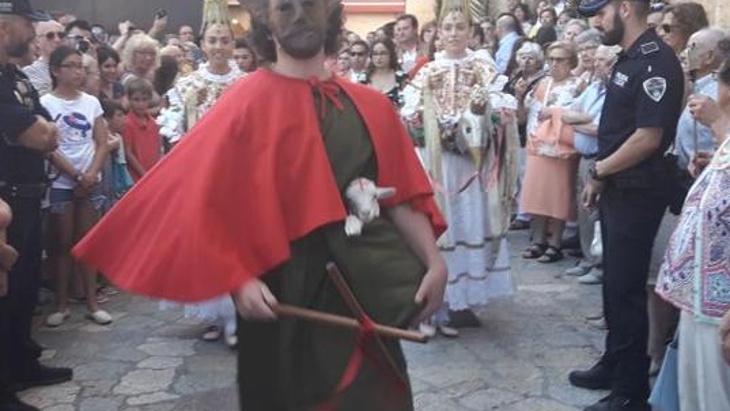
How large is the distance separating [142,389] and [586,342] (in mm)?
2815

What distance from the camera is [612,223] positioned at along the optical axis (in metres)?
5.04

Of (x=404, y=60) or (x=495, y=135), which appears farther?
(x=404, y=60)

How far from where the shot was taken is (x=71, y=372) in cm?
561

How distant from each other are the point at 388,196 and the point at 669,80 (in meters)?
2.29

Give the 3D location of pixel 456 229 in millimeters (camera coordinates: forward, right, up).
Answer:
(6733, 602, -158)

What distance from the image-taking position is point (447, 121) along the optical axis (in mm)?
6533

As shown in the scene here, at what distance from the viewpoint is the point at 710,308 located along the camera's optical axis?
12.4ft

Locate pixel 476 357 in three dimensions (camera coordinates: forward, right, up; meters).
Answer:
(6.16, 0.67, -0.92)

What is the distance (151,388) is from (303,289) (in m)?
2.76

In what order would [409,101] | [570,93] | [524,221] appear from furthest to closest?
[524,221] → [570,93] → [409,101]

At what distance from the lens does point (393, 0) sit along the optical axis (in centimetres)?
3602

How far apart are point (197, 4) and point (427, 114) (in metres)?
12.4

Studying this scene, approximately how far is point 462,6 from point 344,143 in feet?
14.5

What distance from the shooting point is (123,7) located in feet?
58.1

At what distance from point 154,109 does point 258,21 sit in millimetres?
4764

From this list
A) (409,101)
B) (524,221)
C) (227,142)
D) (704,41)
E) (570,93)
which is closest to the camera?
(227,142)

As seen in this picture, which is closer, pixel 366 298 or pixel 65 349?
pixel 366 298

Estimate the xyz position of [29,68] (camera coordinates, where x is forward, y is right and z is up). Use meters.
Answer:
(6.68, -2.29, 0.93)

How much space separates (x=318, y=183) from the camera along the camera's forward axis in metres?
2.98

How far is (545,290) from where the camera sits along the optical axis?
307 inches

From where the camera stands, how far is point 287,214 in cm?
299

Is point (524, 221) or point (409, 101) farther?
point (524, 221)
